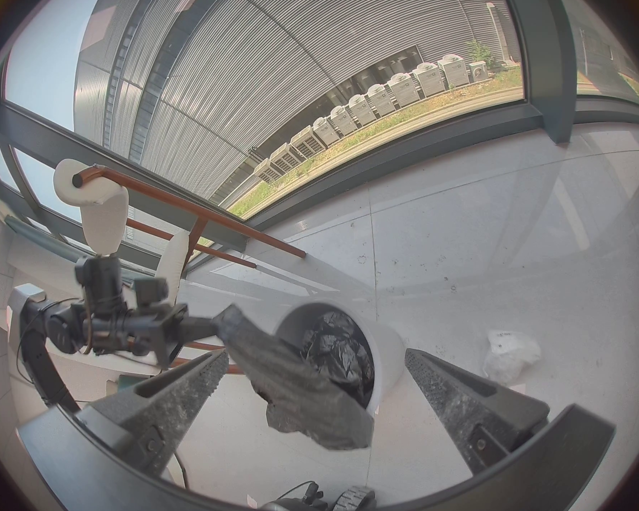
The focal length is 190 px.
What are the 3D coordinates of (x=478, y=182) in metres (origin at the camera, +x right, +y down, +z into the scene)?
(0.433, -0.203, 0.396)

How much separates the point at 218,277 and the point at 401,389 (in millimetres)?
1259

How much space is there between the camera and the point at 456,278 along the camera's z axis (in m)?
0.373

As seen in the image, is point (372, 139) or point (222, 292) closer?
point (372, 139)

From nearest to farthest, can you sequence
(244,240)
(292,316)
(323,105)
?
(292,316) → (323,105) → (244,240)

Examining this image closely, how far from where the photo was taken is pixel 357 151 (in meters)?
0.623

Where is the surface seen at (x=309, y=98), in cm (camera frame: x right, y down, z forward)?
(-3.0, -47.1, 46.4)

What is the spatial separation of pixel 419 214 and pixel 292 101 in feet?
1.660

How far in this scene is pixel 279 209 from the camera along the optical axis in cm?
85.5

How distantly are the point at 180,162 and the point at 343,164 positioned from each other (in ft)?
2.355

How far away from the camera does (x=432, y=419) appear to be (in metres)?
0.284

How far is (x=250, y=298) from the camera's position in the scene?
2.832 feet

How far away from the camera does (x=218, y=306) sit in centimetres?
107.6

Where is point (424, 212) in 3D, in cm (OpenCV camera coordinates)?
(29.3, -12.3, 47.8)

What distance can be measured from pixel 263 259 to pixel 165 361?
775 millimetres

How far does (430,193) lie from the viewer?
0.480 meters

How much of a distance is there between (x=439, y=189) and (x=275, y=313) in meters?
0.716

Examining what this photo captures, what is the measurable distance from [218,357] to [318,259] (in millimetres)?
597

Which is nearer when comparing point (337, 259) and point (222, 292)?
point (337, 259)

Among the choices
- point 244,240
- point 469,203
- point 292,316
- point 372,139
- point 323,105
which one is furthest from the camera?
point 244,240

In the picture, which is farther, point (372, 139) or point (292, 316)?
point (372, 139)

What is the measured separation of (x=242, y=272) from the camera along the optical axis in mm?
1004

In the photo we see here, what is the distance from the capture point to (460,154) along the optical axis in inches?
17.65
